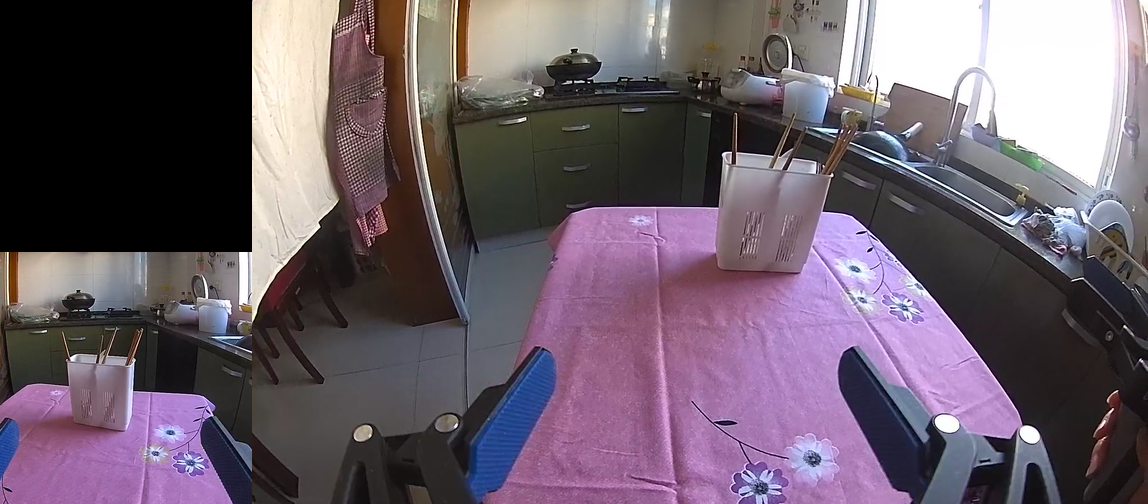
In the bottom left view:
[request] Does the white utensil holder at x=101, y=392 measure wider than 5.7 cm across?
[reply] Yes
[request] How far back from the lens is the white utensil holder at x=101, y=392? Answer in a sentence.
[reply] The picture puts the white utensil holder at x=101, y=392 at a depth of 47.6 cm.
